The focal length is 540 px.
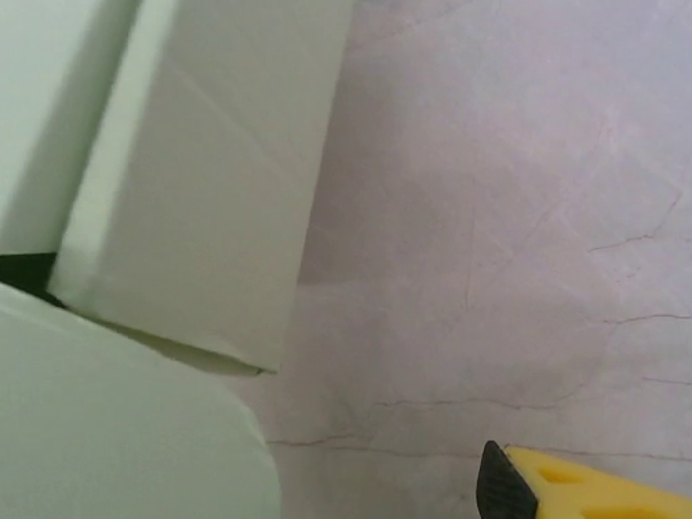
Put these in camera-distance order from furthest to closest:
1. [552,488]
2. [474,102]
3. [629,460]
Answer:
[474,102], [629,460], [552,488]

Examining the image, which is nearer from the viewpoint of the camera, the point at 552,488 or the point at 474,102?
the point at 552,488

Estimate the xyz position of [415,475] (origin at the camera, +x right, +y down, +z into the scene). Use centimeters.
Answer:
(1.4, 4.5, 11.0)

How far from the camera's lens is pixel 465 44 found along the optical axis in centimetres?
13.4

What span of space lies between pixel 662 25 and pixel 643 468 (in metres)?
0.096

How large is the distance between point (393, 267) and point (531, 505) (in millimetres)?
64

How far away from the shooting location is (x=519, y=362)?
111 mm

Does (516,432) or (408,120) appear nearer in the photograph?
(516,432)

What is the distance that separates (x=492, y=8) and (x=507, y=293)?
0.236ft

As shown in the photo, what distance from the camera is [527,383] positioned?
0.110 m

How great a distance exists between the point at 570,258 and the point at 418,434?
0.049 metres

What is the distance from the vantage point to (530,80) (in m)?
0.127

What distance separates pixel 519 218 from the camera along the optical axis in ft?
0.392

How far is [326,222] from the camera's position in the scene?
0.131 meters

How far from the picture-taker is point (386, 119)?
0.440ft

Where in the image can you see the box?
(73,452)

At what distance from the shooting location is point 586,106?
12.2cm

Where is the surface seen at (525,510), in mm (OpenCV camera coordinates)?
(24, 33, 70)
